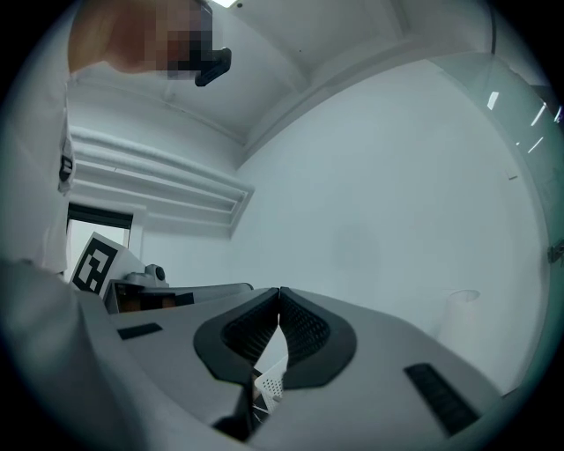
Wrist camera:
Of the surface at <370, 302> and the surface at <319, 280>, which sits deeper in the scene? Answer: surface at <319, 280>
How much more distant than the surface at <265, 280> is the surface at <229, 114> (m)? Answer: 0.488
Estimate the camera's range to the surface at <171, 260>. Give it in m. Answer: 0.976
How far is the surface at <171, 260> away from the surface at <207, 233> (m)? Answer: 0.457
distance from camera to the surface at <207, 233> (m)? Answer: 1.326
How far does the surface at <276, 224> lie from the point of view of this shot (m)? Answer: 1.059
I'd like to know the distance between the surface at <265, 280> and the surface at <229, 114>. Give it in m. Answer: 2.230
